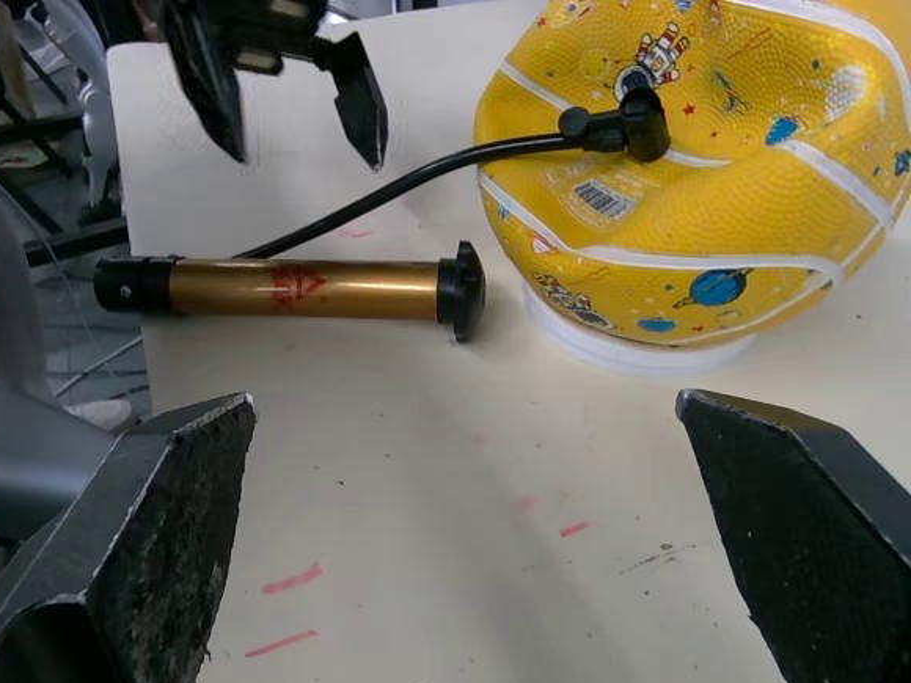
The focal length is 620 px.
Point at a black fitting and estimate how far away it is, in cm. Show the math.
Pixel: (459, 275)
Edge pixels: (460, 242), (460, 341)
Size in pixels = 341 − 242 = 99 px
Actual size ≈ 4.8 cm
Depth = focal length × actual size ÷ size in pixels = 620 × 4.8 ÷ 99 = 30.1 cm
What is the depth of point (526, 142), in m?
0.26
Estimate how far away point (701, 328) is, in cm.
24.4
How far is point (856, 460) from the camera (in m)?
0.07
